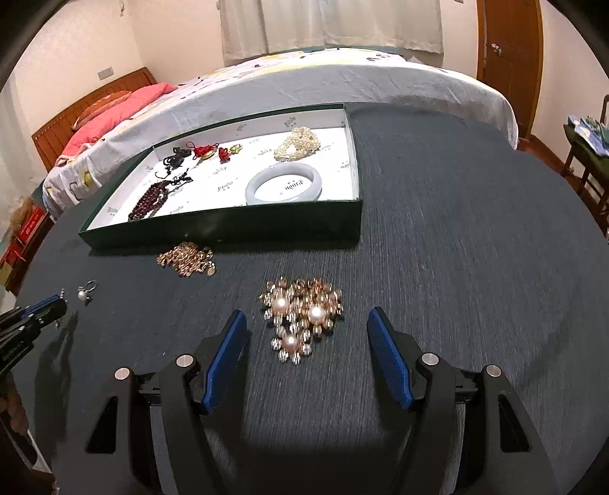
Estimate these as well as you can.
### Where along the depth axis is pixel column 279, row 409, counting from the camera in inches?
3.9

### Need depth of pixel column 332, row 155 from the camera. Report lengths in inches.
9.1

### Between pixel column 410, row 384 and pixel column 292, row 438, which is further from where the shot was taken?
pixel column 292, row 438

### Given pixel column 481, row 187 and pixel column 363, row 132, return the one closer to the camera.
pixel column 481, row 187

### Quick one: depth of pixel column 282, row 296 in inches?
4.9

